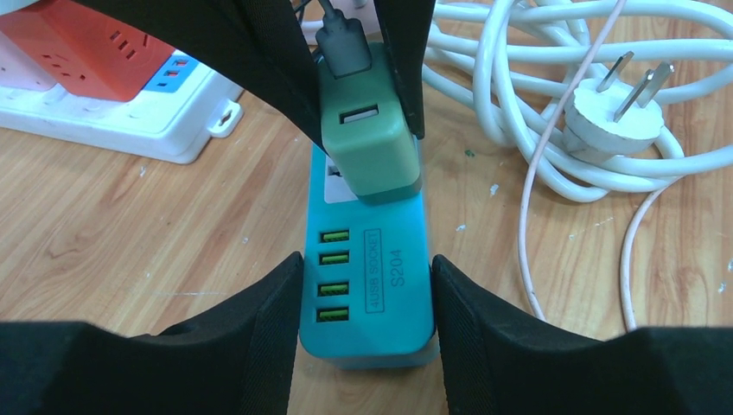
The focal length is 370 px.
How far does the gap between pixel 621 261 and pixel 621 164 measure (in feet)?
0.130

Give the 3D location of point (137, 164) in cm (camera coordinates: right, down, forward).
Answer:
(-15.8, -3.1, 24.7)

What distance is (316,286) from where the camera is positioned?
5.38 inches

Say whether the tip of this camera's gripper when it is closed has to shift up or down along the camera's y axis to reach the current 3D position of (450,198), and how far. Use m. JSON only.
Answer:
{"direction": "up", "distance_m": 0.025}

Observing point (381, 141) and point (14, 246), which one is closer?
point (381, 141)

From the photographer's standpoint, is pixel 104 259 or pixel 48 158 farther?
pixel 48 158

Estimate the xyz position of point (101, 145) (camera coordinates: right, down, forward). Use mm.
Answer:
(-186, -45, 252)

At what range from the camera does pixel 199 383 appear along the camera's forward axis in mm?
53

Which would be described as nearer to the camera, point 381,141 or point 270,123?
point 381,141

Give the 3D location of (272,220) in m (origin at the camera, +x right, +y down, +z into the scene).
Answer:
(-0.054, 0.005, 0.200)

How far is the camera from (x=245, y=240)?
0.647 feet

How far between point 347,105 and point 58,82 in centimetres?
26.6

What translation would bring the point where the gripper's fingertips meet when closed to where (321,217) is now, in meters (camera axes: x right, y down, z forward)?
(-0.020, -0.016, 0.000)

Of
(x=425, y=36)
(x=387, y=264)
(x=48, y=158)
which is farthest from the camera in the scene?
(x=48, y=158)

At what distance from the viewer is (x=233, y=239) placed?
19.9 centimetres

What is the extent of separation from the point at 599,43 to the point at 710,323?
114 mm

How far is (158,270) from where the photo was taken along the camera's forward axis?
0.653 ft

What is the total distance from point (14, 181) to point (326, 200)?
26.5 cm

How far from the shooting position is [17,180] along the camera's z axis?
0.265 metres

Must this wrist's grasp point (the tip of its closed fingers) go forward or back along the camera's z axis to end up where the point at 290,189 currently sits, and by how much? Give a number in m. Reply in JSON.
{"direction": "forward", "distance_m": 0.059}

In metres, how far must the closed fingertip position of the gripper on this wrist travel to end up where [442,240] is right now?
0.041

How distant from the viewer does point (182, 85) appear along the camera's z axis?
230 mm

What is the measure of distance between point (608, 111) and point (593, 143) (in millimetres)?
12

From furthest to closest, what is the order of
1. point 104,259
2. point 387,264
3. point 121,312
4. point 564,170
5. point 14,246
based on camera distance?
1. point 14,246
2. point 104,259
3. point 121,312
4. point 564,170
5. point 387,264

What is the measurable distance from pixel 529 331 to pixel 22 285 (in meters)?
0.274

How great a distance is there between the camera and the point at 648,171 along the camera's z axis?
148 mm

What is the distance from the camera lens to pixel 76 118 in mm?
237
